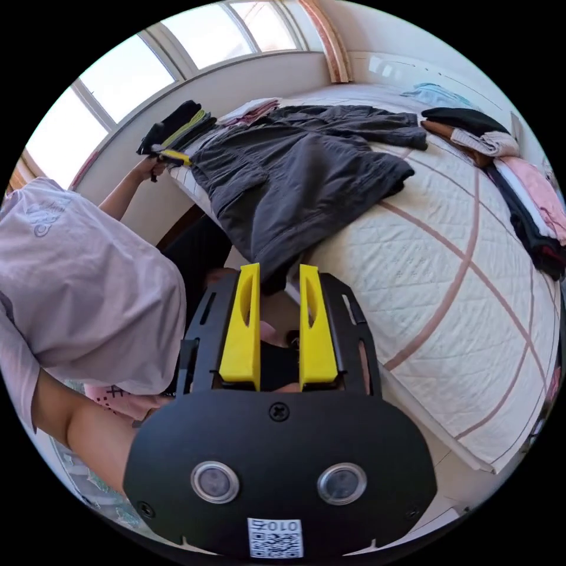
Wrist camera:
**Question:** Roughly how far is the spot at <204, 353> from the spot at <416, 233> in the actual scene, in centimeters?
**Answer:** They're about 25.8 cm apart.

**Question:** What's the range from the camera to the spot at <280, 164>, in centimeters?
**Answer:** Roughly 27.7 cm from the viewpoint.

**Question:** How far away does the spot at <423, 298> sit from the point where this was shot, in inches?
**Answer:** The spot at <423, 298> sits about 5.9 in away.

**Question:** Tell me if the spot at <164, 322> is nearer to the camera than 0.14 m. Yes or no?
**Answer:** No

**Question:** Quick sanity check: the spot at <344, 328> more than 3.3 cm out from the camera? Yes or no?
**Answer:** Yes

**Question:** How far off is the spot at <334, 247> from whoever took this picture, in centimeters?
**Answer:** I'd estimate 21.2 cm.

